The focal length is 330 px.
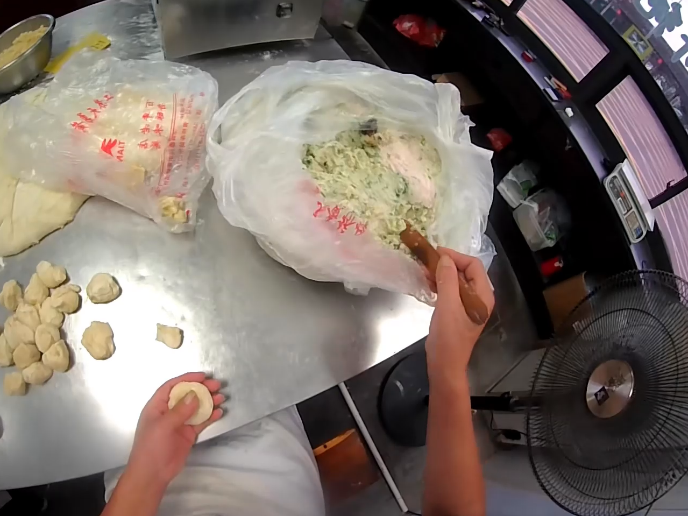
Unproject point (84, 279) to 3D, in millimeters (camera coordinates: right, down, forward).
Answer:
(-383, 31, 380)

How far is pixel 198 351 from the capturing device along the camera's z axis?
0.407 metres

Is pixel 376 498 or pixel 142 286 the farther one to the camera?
pixel 376 498

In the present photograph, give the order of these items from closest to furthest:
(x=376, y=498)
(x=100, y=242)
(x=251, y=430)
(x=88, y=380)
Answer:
(x=88, y=380) → (x=100, y=242) → (x=251, y=430) → (x=376, y=498)

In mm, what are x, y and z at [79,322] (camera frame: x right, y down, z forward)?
(-379, 93, 359)

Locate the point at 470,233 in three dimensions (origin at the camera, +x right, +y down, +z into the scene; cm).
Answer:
(17.7, -3.4, 43.9)

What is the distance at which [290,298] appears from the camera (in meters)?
0.475

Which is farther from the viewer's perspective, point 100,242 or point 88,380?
point 100,242

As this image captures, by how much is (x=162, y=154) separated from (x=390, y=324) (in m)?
0.448

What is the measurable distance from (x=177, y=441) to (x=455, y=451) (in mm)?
325

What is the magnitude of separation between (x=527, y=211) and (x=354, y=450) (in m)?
1.588

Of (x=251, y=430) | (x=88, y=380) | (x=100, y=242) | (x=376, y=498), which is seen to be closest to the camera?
(x=88, y=380)

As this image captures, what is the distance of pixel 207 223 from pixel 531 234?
1749 millimetres

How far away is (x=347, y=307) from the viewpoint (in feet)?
1.624

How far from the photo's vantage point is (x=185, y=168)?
0.463m

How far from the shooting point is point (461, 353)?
0.324m

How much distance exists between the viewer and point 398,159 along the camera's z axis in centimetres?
46.8

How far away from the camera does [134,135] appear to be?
1.356 feet

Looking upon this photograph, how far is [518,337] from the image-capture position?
1663mm

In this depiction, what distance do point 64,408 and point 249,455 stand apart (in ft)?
0.982

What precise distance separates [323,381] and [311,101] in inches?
15.17

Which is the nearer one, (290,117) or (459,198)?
(290,117)

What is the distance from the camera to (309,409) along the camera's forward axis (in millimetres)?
1244
